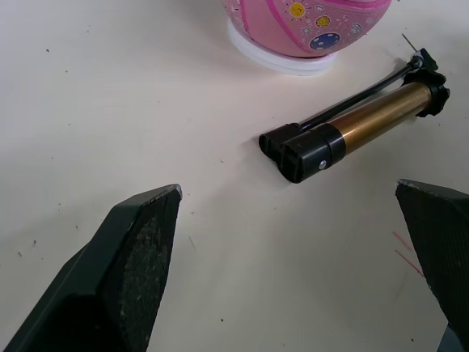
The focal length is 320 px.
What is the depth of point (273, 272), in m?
0.161
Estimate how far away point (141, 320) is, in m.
0.067
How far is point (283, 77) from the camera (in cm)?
28.7
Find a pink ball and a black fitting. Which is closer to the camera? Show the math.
Pink ball: pixel (301, 11), depth ≈ 22.4 cm
Black fitting: pixel (433, 80), depth ≈ 28.1 cm
Compare the depths: 22.4 < 28.1
Closer to the camera: pink ball
